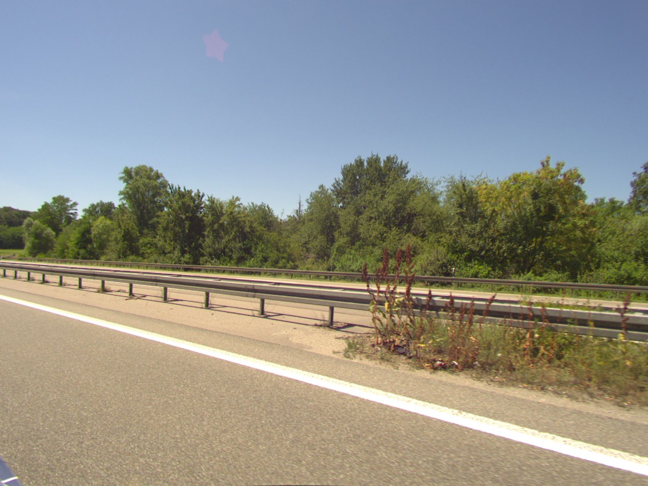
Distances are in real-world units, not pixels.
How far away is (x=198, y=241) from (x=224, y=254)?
175 inches

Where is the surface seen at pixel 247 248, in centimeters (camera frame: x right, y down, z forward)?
(-820, 62, 4251)

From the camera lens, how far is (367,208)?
57015 mm

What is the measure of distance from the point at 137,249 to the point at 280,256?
31350 millimetres

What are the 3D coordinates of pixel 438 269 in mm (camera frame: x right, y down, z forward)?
(7870, 1812, 28645)

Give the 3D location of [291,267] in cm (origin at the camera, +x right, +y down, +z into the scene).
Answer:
(-316, 230, 3868)

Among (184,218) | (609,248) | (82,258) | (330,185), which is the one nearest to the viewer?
(609,248)

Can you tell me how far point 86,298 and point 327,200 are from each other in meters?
51.5

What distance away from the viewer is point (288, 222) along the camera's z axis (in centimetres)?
6776

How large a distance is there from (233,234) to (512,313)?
130ft

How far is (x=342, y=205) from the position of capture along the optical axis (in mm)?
69442

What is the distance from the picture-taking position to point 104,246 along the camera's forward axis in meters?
71.4

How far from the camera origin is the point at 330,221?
63498mm

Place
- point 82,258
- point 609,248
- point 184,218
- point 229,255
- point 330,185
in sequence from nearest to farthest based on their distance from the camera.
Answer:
point 609,248
point 229,255
point 184,218
point 330,185
point 82,258

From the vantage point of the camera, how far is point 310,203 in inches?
2706

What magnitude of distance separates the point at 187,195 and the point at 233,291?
4221 centimetres

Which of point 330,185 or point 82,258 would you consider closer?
point 330,185

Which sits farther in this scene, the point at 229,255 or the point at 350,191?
the point at 350,191

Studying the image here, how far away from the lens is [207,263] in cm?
4449

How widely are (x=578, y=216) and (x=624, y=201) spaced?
143 ft

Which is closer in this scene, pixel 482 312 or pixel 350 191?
pixel 482 312

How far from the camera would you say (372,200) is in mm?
56140

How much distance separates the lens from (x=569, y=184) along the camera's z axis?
89.1 feet
